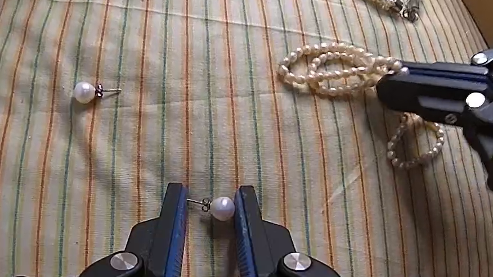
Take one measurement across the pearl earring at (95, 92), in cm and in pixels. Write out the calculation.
Actual size: about 1.8 cm
Edge pixels: (72, 92), (117, 92)
Size in the image = 117 - 72 = 45 px
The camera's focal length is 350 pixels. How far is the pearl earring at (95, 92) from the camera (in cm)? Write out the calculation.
Distance = focal length * actual size / size in the image = 350 * 1.8 / 45 = 14.0 cm
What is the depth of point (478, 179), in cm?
14.9
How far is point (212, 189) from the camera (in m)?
0.128
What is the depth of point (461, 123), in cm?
11.0
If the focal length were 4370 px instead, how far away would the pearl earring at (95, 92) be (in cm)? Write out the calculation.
Distance = focal length * actual size / size in the image = 4370 * 1.8 / 45 = 174.8 cm
